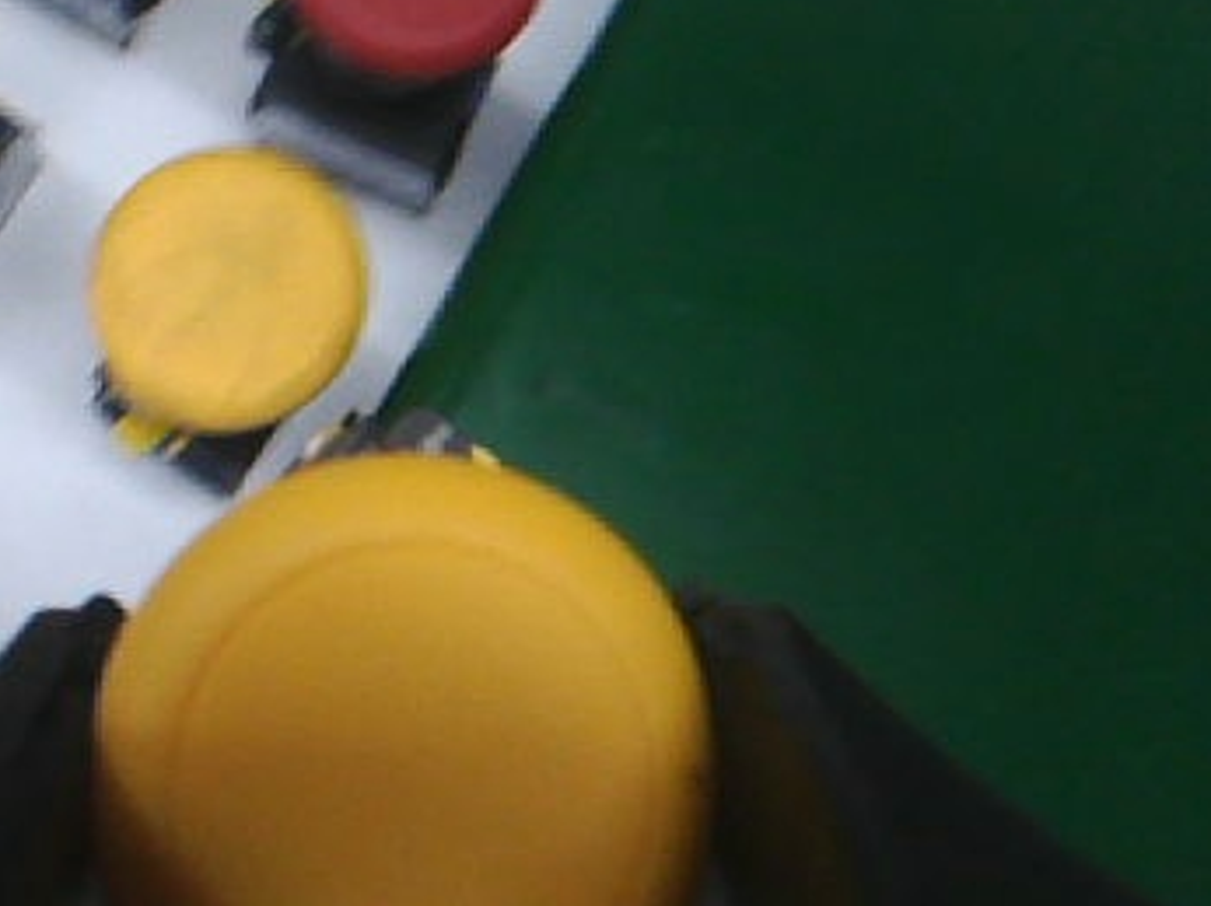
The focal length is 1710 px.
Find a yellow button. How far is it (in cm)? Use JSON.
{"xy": [400, 792], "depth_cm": 10.3}
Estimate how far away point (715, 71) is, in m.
0.249
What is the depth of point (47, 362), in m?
0.301
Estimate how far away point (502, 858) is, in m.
0.103
